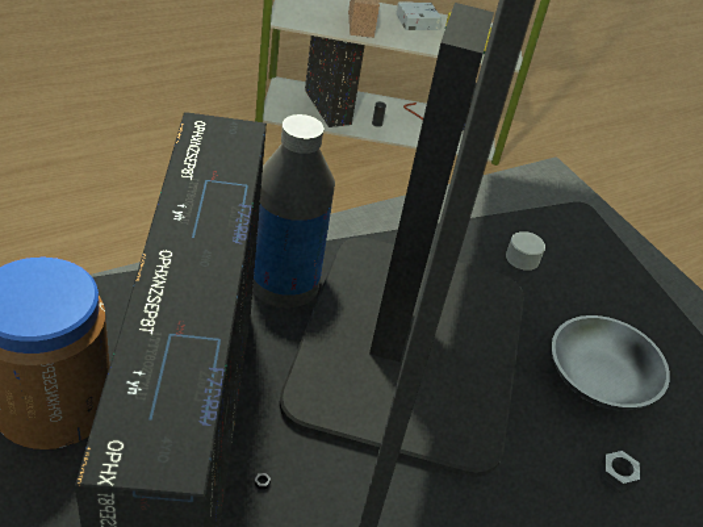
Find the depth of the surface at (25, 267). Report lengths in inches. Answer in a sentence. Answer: The distance between the camera and the surface at (25, 267) comes out to 21.9 inches.
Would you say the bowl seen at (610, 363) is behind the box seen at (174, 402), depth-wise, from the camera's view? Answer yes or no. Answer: yes
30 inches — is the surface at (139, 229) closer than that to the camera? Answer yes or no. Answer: no
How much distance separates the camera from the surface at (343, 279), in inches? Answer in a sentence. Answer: The range from the camera to the surface at (343, 279) is 29.0 inches.
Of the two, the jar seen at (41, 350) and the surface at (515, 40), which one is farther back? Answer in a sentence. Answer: Between the jar seen at (41, 350) and the surface at (515, 40), the more distant from the lens is the jar seen at (41, 350).
